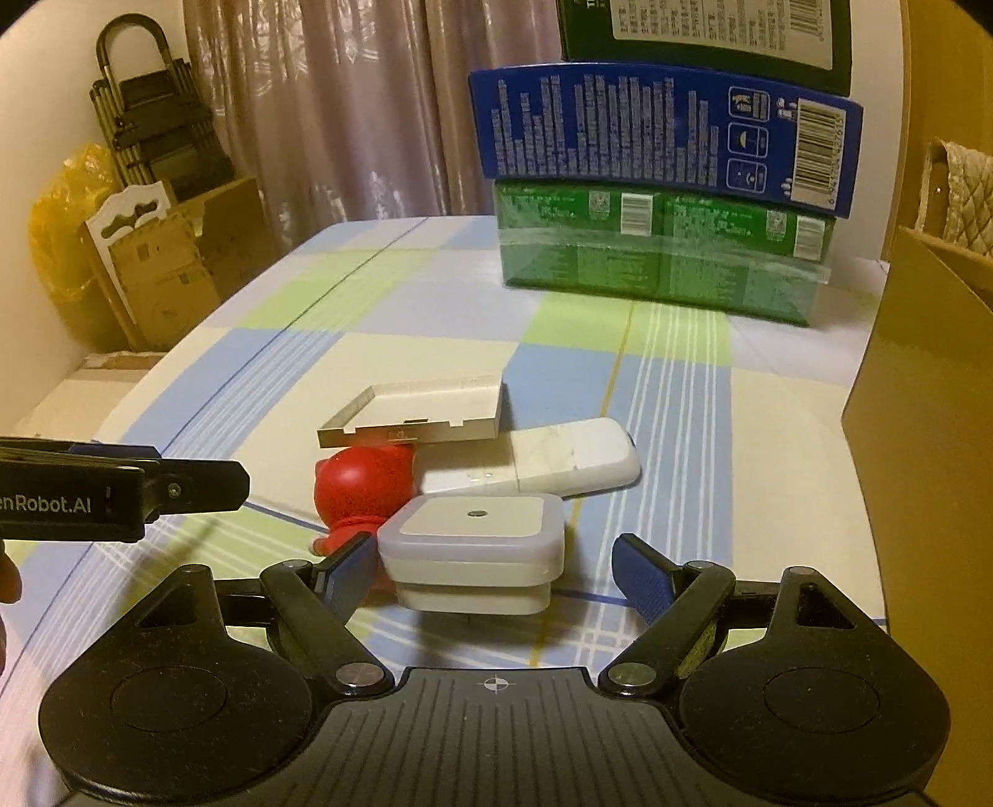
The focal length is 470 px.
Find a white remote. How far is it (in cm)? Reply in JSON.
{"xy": [558, 463], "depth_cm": 21.6}
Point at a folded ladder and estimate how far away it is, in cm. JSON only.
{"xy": [155, 125], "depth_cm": 106.3}
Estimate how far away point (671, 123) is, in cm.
24.4
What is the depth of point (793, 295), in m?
0.29
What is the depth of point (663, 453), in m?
0.23
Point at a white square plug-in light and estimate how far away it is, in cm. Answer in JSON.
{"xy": [474, 547], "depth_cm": 14.2}
